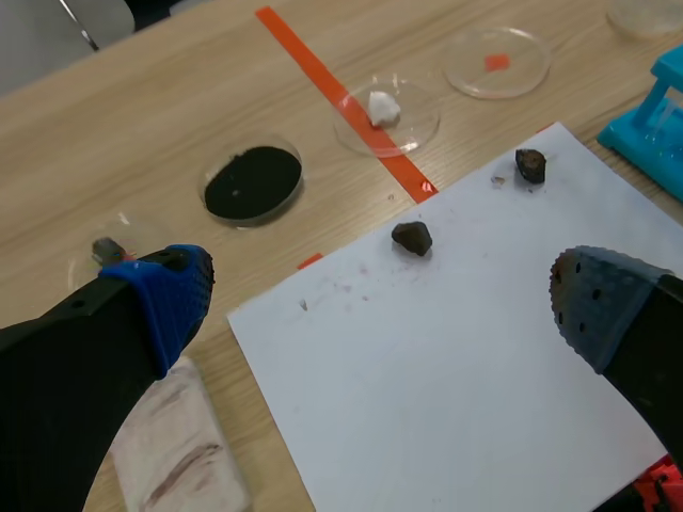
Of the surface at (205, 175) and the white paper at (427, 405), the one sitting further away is the surface at (205, 175).
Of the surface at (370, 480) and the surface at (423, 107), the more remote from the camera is the surface at (423, 107).
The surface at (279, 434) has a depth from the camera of 25 cm.
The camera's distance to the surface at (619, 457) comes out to 23 cm.
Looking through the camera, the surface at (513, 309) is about 27 cm away.
